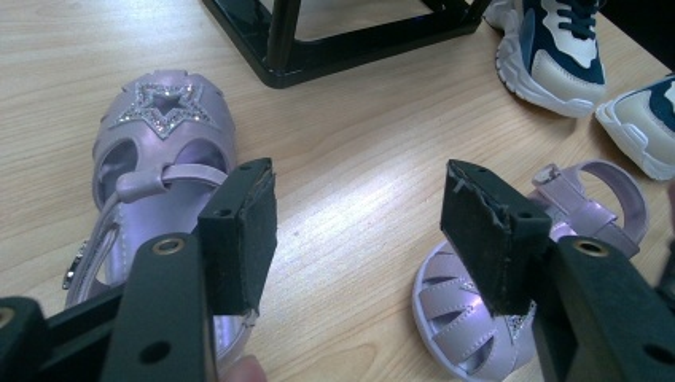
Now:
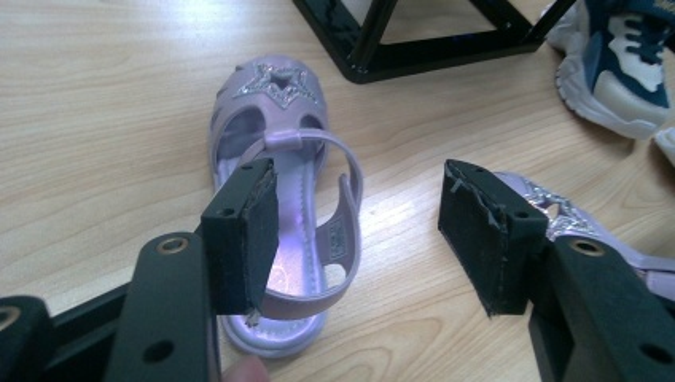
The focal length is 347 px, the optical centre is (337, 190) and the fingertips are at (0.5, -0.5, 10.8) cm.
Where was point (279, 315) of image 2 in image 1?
out of view
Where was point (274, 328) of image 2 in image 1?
out of view
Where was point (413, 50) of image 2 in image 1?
[341, 44]
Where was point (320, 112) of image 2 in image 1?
[217, 133]
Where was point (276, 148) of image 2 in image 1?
[133, 198]
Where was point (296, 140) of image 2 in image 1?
[157, 186]
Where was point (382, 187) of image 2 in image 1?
[308, 202]
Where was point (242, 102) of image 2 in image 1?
[117, 134]
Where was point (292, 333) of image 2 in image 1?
out of view
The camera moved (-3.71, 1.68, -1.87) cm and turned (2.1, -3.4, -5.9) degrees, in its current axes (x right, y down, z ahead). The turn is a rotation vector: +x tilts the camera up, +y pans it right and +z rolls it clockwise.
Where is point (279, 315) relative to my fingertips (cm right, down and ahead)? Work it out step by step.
In image 1: out of view, so can't triangulate
Depth ≈ 12.7 cm
Right of the camera = (x - centre x) · depth / focal length = (279 - 337) · 12.7 / 347 = -2.1 cm
Down from the camera = (y - centre y) · depth / focal length = (315 - 190) · 12.7 / 347 = 4.6 cm
From the fingertips = (right, down, depth) - fingertips = (-2.1, 4.6, 12.7) - (0.5, -0.5, 10.8) = (-2.6, 5.1, 1.9) cm
Between the fingers? no
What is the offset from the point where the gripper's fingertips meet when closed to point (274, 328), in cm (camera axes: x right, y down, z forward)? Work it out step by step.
In image 1: out of view, so can't triangulate
Depth ≈ 15.6 cm
Right of the camera = (x - centre x) · depth / focal length = (274 - 337) · 15.6 / 347 = -2.8 cm
Down from the camera = (y - centre y) · depth / focal length = (328 - 190) · 15.6 / 347 = 6.2 cm
From the fingertips = (right, down, depth) - fingertips = (-2.8, 6.2, 15.6) - (0.5, -0.5, 10.8) = (-3.3, 6.7, 4.8) cm
Between the fingers? no
